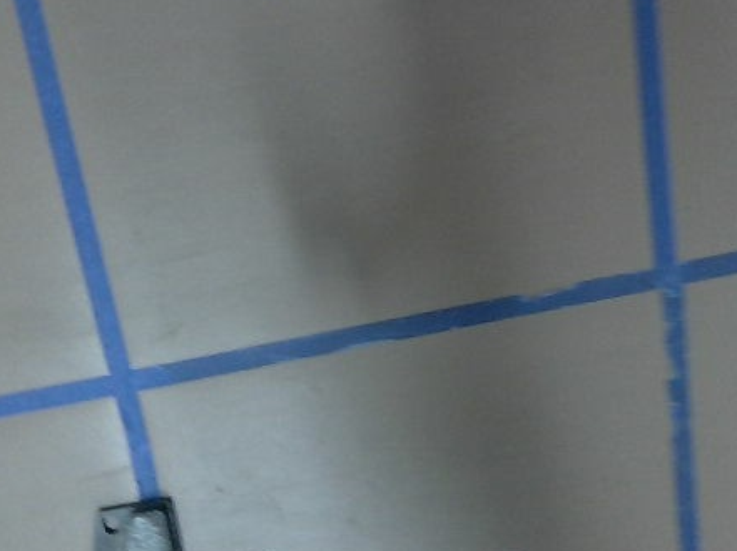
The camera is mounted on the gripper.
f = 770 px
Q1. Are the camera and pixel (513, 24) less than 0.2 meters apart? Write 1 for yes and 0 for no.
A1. 0

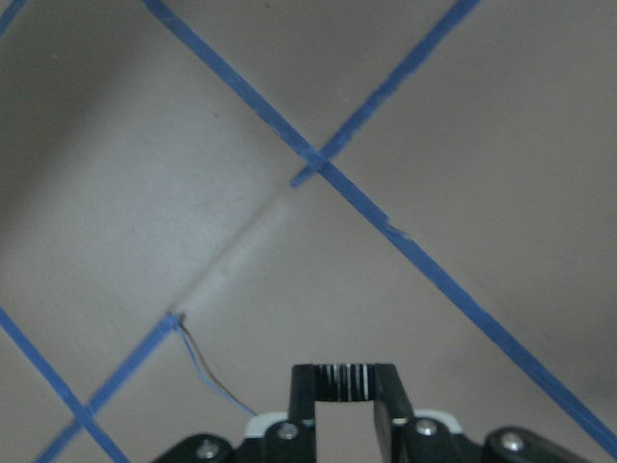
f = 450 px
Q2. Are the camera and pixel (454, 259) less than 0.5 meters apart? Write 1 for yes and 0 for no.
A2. 1

